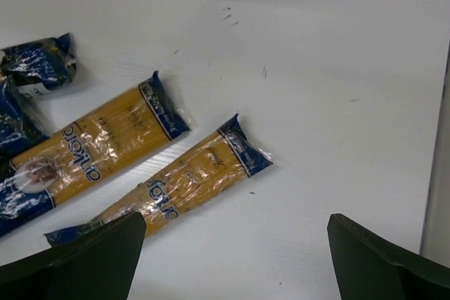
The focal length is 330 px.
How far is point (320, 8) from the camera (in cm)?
43.0
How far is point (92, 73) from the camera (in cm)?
42.1
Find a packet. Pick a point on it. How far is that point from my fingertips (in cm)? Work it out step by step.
Where the fingertips would meet: pixel (234, 219), depth ≈ 14.9 cm
Packet: pixel (17, 190), depth ≈ 38.8 cm
Ahead = object depth − fingertip depth = 38.8 − 14.9 = 23.9 cm
Right of the fingertips ≈ -27.2 cm
Down from the fingertips ≈ -0.4 cm
Total distance = √(ahead² + right² + down²) = √(23.9² + (-27.2)² + (-0.4)²) = 36.2 cm
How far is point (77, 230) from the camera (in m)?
0.387
